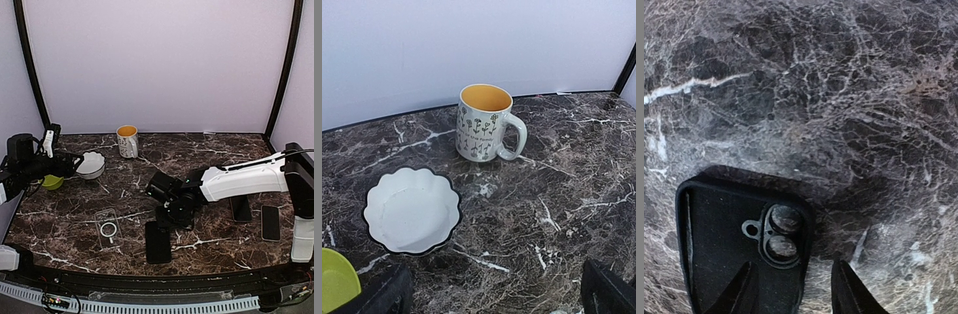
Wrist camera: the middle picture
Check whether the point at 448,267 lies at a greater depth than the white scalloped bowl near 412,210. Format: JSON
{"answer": false}
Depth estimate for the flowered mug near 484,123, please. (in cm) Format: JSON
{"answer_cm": 34.2}
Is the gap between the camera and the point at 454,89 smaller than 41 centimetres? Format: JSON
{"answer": false}
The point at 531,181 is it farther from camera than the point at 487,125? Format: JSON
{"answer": true}
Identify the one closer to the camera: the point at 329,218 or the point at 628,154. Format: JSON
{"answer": "point at 329,218"}
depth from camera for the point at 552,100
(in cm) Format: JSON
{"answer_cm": 61.8}
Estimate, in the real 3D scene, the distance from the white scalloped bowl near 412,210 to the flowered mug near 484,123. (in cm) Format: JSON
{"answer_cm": 17.2}
